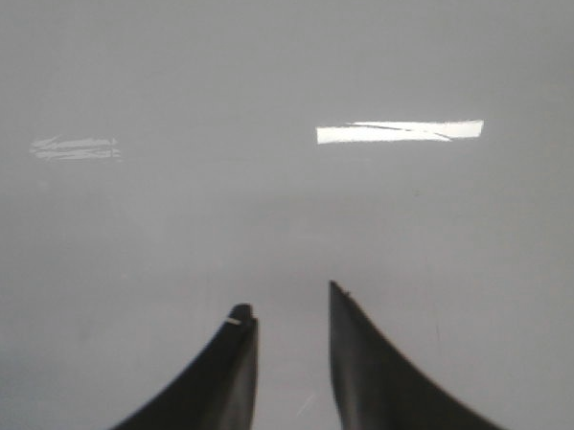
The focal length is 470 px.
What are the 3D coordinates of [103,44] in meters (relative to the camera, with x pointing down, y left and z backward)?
(-0.151, 0.163, -0.418)

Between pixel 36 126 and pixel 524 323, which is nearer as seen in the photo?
pixel 524 323

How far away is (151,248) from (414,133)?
246 millimetres

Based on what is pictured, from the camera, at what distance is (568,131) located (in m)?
0.358

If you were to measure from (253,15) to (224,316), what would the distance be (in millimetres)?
258

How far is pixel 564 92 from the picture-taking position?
1.172 feet

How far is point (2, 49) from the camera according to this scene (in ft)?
1.420

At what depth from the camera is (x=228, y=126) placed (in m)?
0.404

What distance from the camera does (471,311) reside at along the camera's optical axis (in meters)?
0.377

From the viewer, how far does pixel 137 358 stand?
43.1 cm

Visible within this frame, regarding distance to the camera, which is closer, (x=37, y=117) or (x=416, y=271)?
(x=416, y=271)

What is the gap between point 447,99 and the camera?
37.2 cm

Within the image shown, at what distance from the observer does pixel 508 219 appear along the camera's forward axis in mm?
369

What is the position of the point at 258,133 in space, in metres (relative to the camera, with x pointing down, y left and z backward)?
(-0.069, 0.024, -0.400)

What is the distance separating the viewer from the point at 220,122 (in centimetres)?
40.5

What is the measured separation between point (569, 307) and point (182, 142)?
338 mm

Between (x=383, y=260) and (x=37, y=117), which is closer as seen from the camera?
(x=383, y=260)

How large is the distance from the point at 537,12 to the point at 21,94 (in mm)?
439

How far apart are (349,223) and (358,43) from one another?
0.481 ft

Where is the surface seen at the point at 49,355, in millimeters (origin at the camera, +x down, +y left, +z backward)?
(131, 221, -445)

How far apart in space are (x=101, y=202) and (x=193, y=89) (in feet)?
0.431
